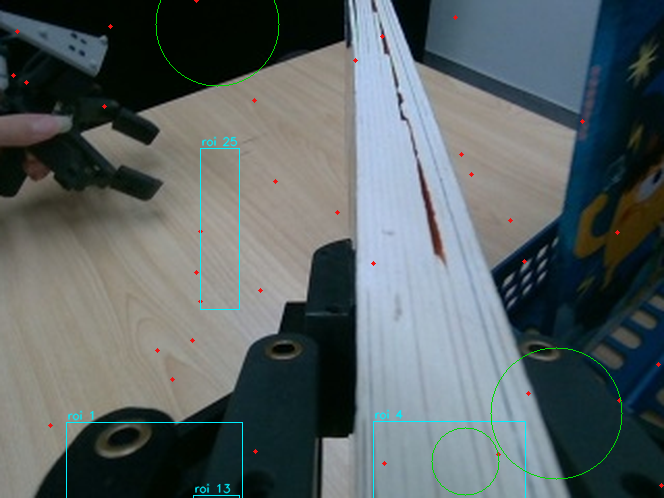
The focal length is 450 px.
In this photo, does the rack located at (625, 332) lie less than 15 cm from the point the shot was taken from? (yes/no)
no
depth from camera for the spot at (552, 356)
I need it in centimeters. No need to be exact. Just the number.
7
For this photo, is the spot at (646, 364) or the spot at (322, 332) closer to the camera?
spot at (322, 332)
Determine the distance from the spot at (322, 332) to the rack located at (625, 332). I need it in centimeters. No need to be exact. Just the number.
31
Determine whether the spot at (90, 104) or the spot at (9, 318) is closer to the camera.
spot at (9, 318)
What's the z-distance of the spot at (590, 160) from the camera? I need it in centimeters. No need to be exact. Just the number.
18
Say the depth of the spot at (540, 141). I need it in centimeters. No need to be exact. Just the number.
47
